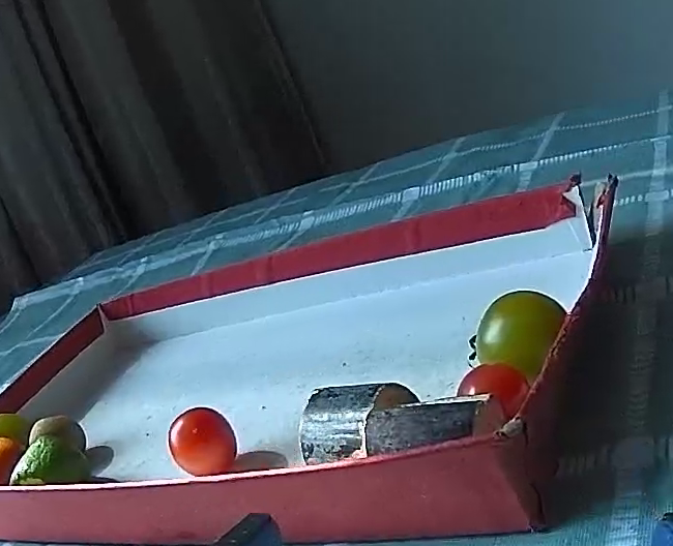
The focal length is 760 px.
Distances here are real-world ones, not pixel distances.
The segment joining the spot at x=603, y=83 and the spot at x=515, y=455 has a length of 109 cm.
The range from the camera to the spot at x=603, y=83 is 116 cm.
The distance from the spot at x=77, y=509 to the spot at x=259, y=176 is 119 cm.
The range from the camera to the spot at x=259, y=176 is 144 cm.
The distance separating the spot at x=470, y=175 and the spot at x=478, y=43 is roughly 80 cm.
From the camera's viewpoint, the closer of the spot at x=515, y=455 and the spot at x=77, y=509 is the spot at x=515, y=455.
